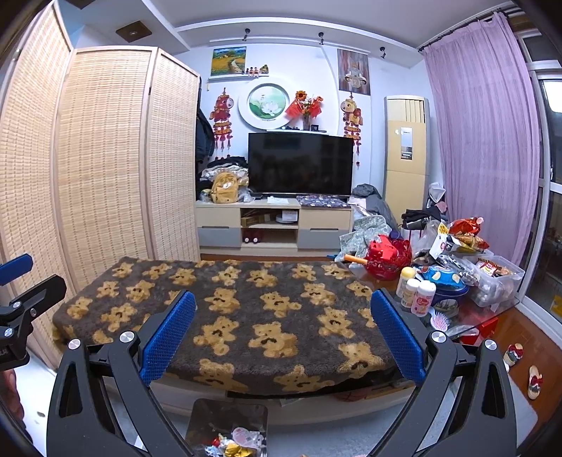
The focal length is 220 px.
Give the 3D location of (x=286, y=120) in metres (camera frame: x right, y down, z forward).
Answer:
(0.059, -1.166, 2.144)

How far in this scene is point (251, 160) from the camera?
2093 mm

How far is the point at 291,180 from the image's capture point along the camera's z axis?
2158 millimetres

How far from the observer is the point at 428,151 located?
166.6 centimetres

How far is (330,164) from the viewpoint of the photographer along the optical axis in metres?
2.138

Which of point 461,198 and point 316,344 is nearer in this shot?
point 316,344

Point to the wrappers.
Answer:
(239, 442)

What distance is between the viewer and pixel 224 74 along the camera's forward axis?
77.44 inches

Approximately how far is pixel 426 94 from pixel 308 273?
2563 millimetres

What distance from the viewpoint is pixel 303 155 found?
6.935 ft

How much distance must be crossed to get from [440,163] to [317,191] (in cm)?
143.7

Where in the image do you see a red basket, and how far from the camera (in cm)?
[389, 258], 73.4 cm

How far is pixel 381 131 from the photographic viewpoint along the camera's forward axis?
2162 millimetres

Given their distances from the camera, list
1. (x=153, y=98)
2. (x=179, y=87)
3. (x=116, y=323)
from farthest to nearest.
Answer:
(x=179, y=87) → (x=153, y=98) → (x=116, y=323)

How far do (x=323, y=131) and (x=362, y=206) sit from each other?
36.23 inches

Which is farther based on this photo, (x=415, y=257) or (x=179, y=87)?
(x=179, y=87)

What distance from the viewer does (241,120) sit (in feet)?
7.016

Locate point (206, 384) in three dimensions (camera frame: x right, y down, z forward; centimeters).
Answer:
(-17.6, 36.6, 39.2)

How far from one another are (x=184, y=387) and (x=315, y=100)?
249.7 cm
